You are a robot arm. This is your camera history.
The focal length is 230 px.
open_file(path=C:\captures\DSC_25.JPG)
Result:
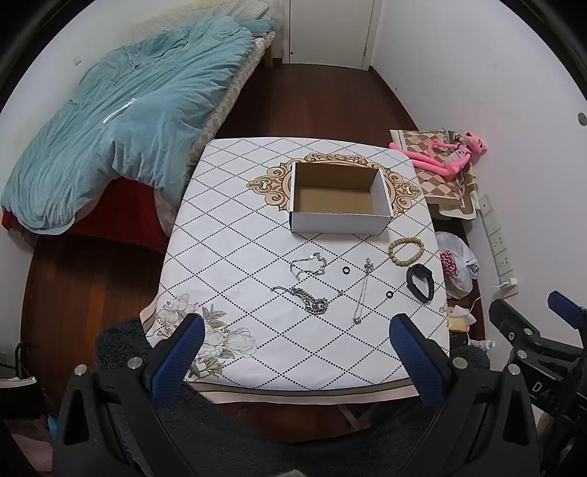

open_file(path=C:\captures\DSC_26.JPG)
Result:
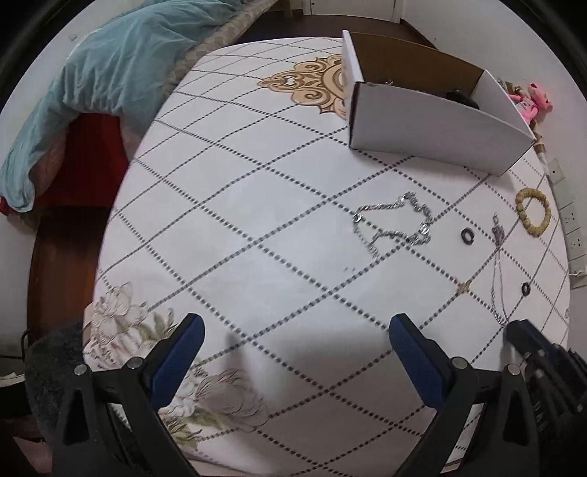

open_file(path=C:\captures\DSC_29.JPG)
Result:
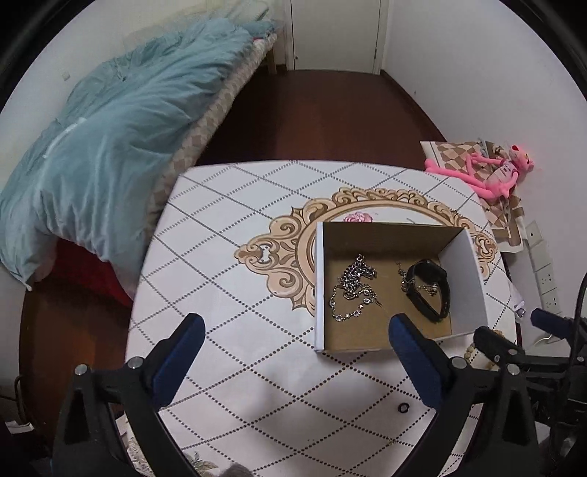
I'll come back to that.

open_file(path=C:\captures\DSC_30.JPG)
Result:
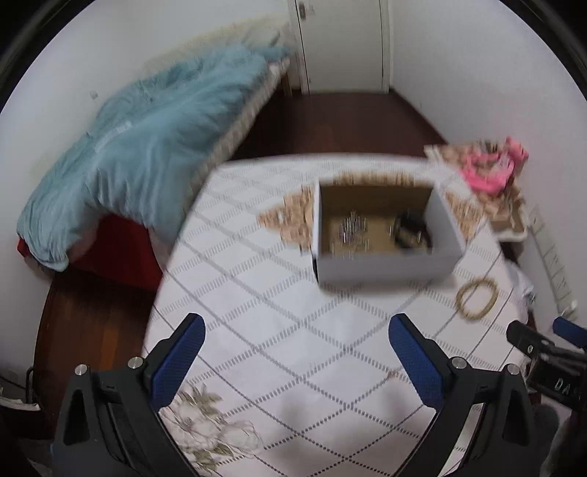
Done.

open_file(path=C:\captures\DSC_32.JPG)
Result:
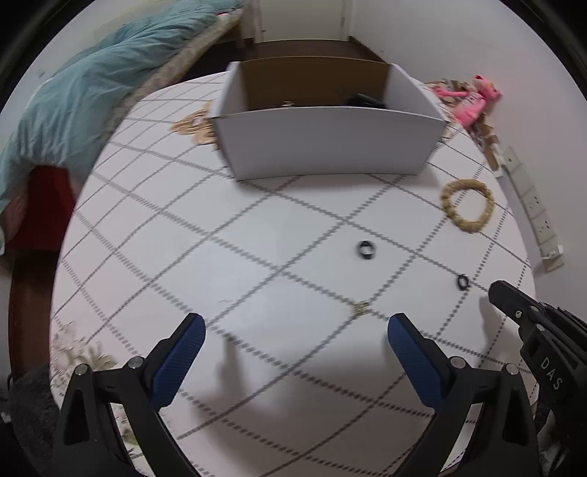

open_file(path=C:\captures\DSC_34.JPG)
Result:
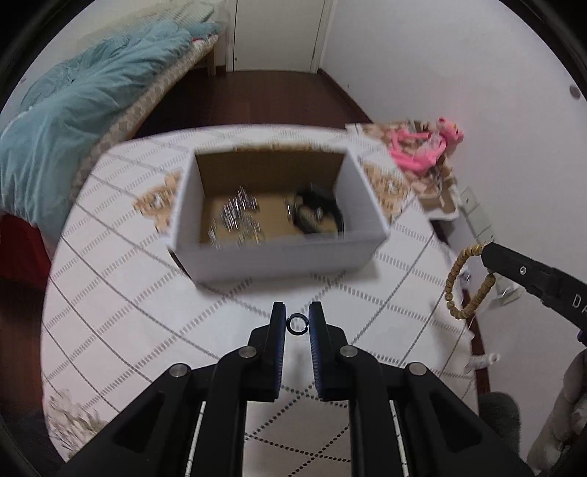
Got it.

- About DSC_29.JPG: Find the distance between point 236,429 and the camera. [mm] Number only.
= 181
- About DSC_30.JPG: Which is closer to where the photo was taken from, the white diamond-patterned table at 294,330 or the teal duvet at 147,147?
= white diamond-patterned table
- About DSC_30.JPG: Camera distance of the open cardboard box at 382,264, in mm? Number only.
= 234
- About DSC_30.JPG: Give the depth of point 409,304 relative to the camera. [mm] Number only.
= 253
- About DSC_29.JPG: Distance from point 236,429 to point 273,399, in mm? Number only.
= 58
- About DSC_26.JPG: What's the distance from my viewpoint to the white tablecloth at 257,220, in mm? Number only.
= 164
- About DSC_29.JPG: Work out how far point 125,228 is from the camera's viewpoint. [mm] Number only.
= 249
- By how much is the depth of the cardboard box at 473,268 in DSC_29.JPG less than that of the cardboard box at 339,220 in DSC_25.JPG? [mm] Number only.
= 195
